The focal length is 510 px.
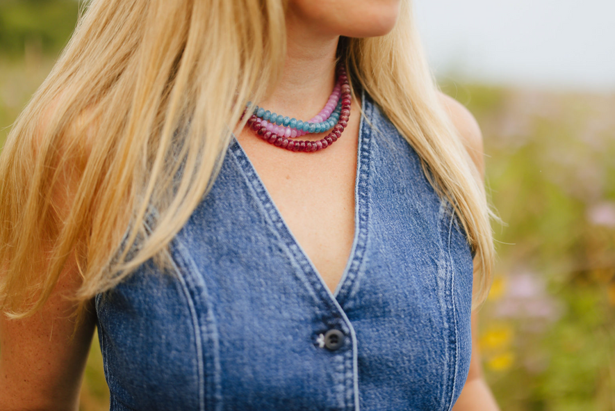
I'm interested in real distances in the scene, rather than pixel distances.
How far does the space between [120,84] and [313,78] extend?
1.28 feet

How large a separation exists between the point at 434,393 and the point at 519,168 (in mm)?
2368

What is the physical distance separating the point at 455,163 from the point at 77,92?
31.1 inches

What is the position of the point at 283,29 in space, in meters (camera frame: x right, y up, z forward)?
(-0.04, 0.32, 0.93)

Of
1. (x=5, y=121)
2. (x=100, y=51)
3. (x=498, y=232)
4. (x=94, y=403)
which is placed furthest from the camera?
(x=498, y=232)

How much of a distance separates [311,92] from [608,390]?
6.03ft

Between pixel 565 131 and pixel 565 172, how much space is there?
1.61 ft

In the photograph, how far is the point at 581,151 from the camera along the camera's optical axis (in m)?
3.05

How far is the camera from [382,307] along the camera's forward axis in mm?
924

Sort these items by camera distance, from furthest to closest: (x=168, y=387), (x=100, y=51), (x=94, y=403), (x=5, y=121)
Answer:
1. (x=5, y=121)
2. (x=94, y=403)
3. (x=100, y=51)
4. (x=168, y=387)

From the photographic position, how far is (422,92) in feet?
3.94

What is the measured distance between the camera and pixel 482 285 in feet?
4.07

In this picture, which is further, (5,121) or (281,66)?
(5,121)

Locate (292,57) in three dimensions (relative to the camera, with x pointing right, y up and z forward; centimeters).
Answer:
(-3, 30, 103)

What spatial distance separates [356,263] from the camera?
2.98ft

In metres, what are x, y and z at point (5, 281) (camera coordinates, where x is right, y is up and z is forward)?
(-0.62, -0.16, 1.03)

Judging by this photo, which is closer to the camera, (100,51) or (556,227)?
(100,51)

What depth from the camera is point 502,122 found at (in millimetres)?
3773

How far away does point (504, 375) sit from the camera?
7.24 ft

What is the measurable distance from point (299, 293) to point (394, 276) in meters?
0.19

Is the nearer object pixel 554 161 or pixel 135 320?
pixel 135 320

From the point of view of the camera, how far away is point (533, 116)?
358 cm

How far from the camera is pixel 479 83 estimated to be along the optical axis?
190 inches
